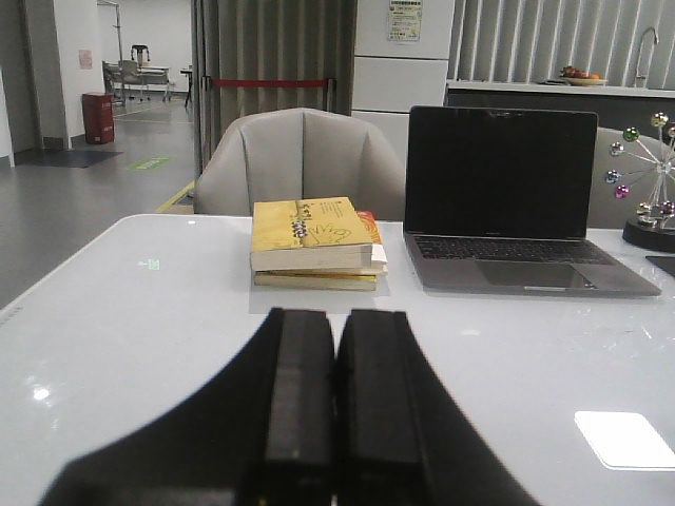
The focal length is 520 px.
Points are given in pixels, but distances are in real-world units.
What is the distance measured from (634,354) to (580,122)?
1.390 feet

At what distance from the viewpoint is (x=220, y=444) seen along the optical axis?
0.225ft

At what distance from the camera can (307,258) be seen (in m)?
0.609

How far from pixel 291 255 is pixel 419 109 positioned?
1.145 feet

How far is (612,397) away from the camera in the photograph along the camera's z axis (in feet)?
1.495

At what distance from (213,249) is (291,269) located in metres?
0.198

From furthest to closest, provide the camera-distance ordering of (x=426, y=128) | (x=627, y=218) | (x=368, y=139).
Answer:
(x=368, y=139) → (x=627, y=218) → (x=426, y=128)

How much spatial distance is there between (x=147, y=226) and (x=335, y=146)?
495 millimetres

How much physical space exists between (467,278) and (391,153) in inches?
22.28

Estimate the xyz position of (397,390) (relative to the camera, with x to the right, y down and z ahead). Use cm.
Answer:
(1.0, 2.7, 8.6)

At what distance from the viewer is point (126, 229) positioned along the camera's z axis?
0.845m

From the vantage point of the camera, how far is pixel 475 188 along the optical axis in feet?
2.741

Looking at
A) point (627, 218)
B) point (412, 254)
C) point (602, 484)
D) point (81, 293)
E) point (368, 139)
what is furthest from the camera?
point (368, 139)

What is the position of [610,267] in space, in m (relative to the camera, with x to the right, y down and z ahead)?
(0.381, 0.053, 0.731)

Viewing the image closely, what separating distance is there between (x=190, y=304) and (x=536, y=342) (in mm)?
383

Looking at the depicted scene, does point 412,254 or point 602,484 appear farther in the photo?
point 412,254

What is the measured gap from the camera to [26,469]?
355 millimetres

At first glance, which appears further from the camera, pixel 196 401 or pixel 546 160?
pixel 546 160

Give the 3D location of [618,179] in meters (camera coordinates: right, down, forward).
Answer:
(0.483, -0.086, 0.900)

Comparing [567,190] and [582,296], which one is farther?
[567,190]

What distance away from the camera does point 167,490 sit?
59 mm

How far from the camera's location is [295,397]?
84mm

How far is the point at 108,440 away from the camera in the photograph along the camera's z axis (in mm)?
385
